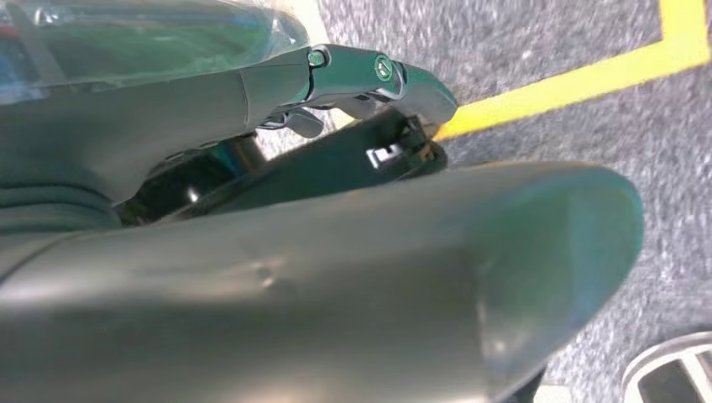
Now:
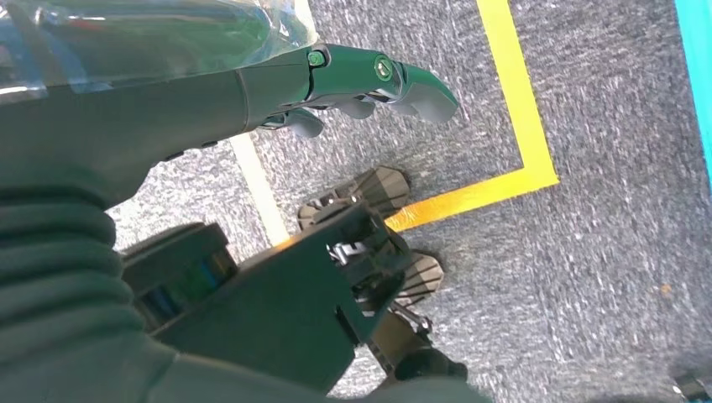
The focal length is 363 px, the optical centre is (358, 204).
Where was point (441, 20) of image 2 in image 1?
out of view
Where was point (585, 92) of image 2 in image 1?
out of view
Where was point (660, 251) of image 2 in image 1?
out of view
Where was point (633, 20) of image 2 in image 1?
out of view
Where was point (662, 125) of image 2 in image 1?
out of view
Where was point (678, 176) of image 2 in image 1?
out of view
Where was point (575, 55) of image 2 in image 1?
out of view
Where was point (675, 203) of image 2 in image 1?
out of view
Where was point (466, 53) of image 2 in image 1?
out of view
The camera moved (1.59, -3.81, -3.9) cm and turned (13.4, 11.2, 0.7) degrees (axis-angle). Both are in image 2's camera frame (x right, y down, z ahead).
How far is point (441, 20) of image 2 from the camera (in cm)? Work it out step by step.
Match in image 1: out of view, so can't triangulate
Depth ≈ 63.3 cm
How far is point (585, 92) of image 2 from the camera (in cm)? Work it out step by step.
Match in image 1: out of view, so can't triangulate
Depth ≈ 60.9 cm
